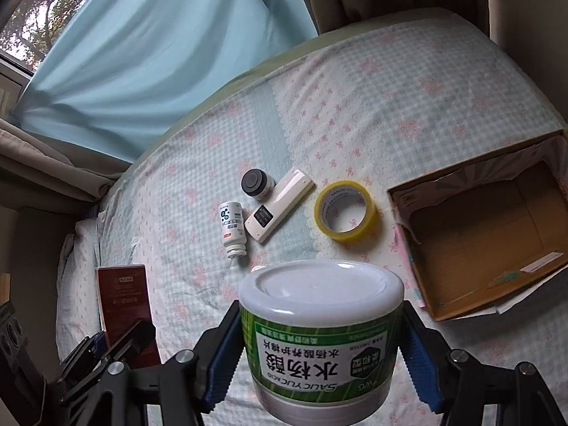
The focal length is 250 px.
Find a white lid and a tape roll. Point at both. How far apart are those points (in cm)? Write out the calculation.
White lid: pixel (304, 292), depth ≈ 9.4 cm
Tape roll: pixel (345, 208), depth ≈ 43.2 cm
Difference in the image plane ≈ 8.9 cm
Depth difference = 43.2 - 9.4 = 33.8 cm
Distance = √(difference in the image plane² + depth difference²) = √(8.9² + 33.8²) = 35.0 cm
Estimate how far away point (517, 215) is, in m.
0.314
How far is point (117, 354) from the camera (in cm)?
11.8
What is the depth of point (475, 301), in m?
0.255
